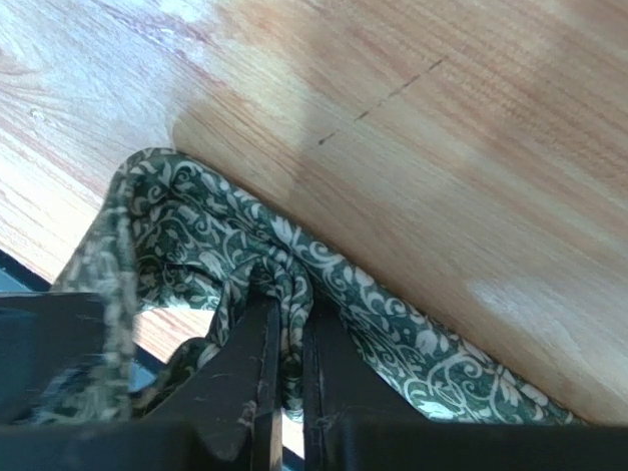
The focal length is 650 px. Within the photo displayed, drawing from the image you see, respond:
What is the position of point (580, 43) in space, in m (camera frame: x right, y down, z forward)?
(0.029, -0.021, 0.071)

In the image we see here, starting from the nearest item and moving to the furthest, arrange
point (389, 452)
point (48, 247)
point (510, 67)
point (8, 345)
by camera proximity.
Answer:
point (389, 452) < point (510, 67) < point (8, 345) < point (48, 247)

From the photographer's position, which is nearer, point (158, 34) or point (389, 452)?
point (389, 452)

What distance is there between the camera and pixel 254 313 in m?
0.129

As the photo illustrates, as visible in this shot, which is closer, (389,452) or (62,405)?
(389,452)

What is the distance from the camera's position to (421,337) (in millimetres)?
129

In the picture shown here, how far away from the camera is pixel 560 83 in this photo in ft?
0.248

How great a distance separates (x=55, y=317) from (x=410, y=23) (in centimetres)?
7.7

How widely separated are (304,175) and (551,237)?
4.4 centimetres

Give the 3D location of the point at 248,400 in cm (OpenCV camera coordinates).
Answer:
(-0.9, 2.2, 8.6)

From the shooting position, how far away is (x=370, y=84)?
9.2cm

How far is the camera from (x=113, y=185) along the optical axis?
13.8cm

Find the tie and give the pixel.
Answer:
[187,231]

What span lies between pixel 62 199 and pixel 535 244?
146 millimetres

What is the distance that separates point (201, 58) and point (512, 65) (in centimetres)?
5.3

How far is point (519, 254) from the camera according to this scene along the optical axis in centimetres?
10.3

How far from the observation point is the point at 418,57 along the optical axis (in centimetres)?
8.4

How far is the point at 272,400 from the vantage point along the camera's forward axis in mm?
87
